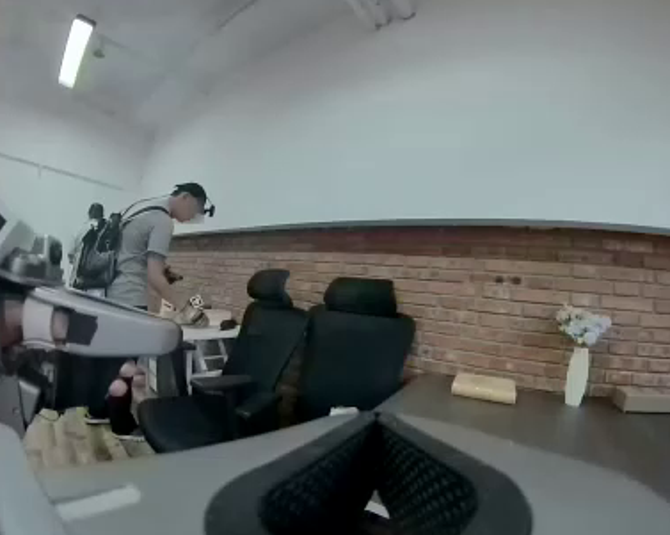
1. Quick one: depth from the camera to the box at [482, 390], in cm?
77.8
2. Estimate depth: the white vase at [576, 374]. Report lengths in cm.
66.2
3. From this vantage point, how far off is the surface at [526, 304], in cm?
90.5
